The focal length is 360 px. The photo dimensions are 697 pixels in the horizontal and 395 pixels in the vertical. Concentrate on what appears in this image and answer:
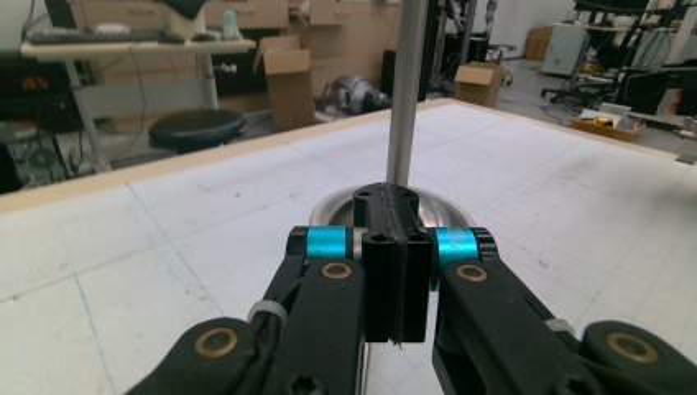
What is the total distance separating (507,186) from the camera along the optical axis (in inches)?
15.75

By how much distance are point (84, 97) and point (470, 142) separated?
187.0 cm

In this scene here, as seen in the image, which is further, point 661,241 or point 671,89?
point 671,89

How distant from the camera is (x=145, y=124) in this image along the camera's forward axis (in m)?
2.369

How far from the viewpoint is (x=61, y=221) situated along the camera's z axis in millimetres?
306

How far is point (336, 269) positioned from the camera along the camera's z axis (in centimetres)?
6.9

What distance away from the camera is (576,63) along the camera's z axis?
149.11 inches

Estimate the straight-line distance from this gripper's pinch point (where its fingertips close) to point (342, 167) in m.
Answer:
0.321

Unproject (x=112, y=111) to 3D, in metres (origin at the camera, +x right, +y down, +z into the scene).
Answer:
(-1.188, -0.434, 1.783)

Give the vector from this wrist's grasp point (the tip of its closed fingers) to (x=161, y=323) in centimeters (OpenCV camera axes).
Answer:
(-12.4, 7.0, 10.3)

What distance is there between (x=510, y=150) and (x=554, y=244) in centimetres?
22.8

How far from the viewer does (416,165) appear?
1.452 feet

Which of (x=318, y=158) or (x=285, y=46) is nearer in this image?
(x=318, y=158)

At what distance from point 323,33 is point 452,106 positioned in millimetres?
2303

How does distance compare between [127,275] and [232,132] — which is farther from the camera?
[232,132]

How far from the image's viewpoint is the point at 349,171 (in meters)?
0.419

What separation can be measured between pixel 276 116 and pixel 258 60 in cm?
44.4

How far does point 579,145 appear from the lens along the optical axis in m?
0.531

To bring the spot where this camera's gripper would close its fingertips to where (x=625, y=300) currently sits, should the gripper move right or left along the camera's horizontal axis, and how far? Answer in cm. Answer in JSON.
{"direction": "right", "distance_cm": 18.6}

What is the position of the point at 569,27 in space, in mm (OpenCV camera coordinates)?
(2370, -1826, 3797)

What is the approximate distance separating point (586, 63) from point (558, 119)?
4.766 ft

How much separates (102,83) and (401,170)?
78.22 inches

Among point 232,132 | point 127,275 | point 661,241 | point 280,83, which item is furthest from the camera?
point 280,83

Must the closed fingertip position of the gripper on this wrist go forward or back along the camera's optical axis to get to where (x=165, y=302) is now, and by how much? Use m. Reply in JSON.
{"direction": "forward", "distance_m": 0.118}

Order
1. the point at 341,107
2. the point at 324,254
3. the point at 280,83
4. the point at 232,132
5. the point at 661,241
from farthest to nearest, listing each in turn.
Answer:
1. the point at 341,107
2. the point at 280,83
3. the point at 232,132
4. the point at 661,241
5. the point at 324,254

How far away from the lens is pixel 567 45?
387.3cm

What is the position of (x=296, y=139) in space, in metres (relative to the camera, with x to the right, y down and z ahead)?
(-0.074, -0.083, 0.508)
